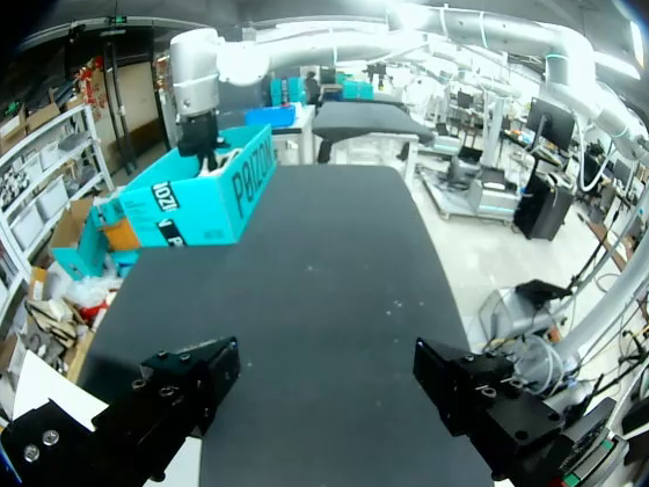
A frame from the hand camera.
The depth at the spot at pixel (458, 304) is 117 cm.
Measured from the camera, the closer of the spot at pixel (498, 254) and the shoebox at (191, 197) is the shoebox at (191, 197).
Measured from the camera, the closer of the spot at pixel (361, 347) and the spot at pixel (388, 211) is the spot at pixel (361, 347).
Along the camera's viewing axis, the spot at pixel (303, 130) is 135 cm out.
The estimated distance from the shoebox at (191, 197) to the spot at pixel (498, 254) is 189 cm.
The distance from the spot at pixel (361, 347) to the spot at pixel (388, 211) is 35 cm.
